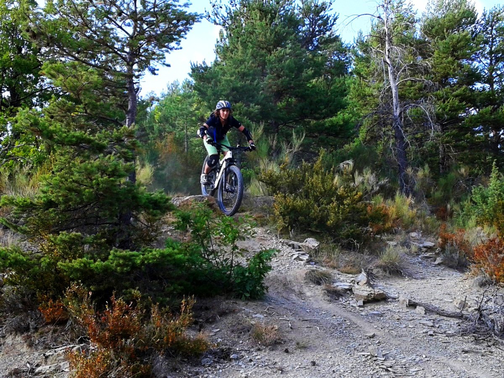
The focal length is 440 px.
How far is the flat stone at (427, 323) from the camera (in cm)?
610.5
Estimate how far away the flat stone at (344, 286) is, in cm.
722.3
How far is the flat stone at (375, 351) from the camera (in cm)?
508.6
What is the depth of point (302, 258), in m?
8.211
